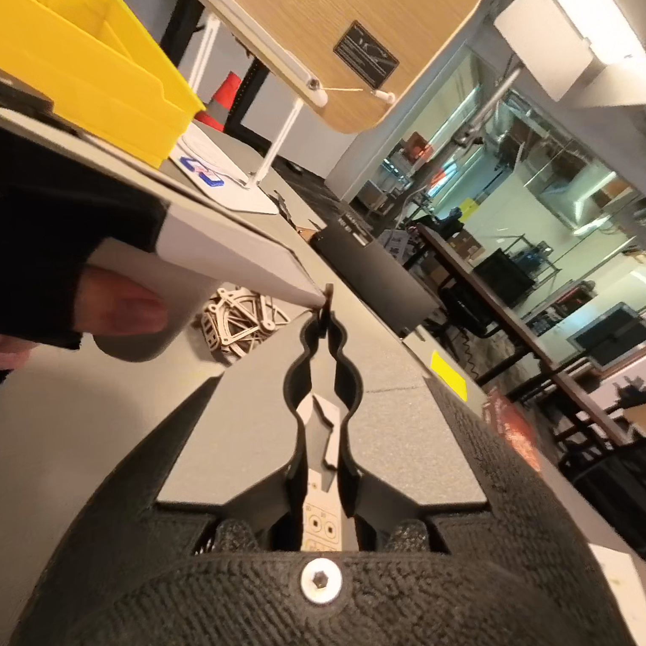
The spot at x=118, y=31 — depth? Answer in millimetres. 341 mm
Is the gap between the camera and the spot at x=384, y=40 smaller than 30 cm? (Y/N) N
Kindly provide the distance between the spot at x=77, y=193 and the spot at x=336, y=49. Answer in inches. 17.5 in
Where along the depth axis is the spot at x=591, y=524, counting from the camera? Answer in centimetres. 51.8 cm
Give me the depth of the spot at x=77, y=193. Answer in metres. 0.081 m
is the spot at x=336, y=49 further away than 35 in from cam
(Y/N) N
